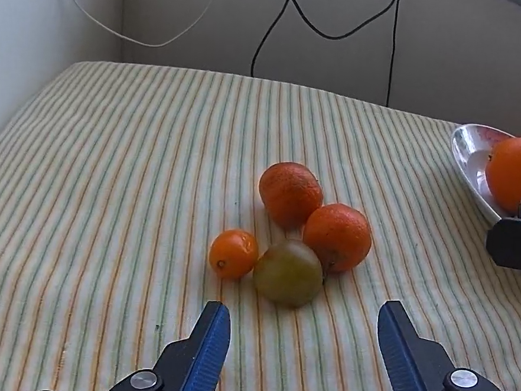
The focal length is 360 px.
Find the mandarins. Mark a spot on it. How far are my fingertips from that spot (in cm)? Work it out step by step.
Where the fingertips would meet: pixel (304, 310), depth ≈ 13.1 cm
Mandarins: pixel (292, 225), depth ≈ 20.5 cm
Forward = object depth - fingertip depth = 20.5 - 13.1 = 7.4 cm
Right of the fingertips ≈ -0.7 cm
Down from the fingertips ≈ -2.9 cm
Straight-line distance = √(forward² + right² + down²) = √(7.4² + (-0.7)² + (-2.9)²) = 8.0 cm
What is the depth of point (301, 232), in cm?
21.1
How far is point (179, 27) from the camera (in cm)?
43.8
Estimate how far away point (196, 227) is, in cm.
19.4
